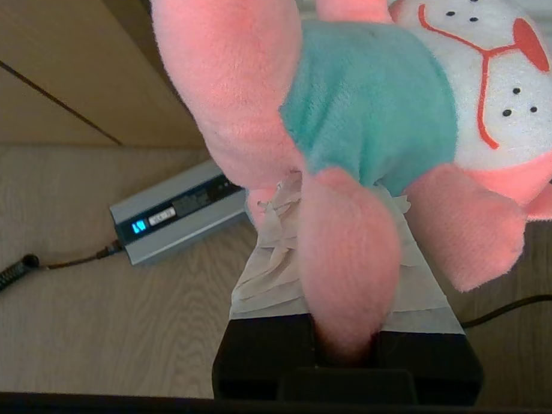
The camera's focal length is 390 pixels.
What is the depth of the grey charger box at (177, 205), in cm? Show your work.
Physical size ≈ 11.0 cm
Edges: (165, 180), (194, 241)
Size in the image = √((194 - 165)² + (241 - 180)²) = 68 px
Distance from the camera = focal length · physical size / size in the image = 390 · 11.0 / 68 = 63.1 cm
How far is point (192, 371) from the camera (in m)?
0.631
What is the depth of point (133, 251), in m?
0.611
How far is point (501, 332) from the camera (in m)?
0.625
